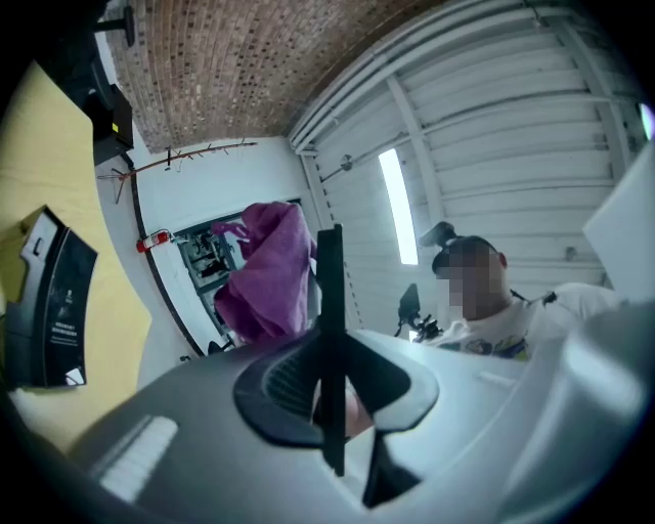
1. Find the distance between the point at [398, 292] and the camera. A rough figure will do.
217cm
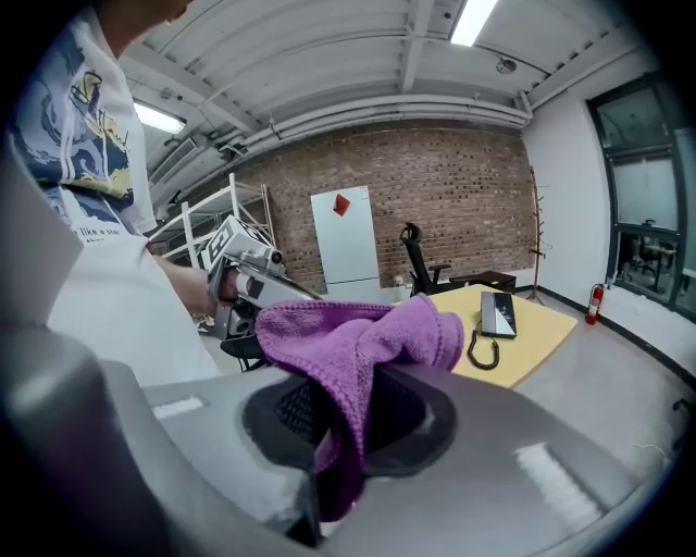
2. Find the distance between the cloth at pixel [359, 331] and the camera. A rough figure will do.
10cm
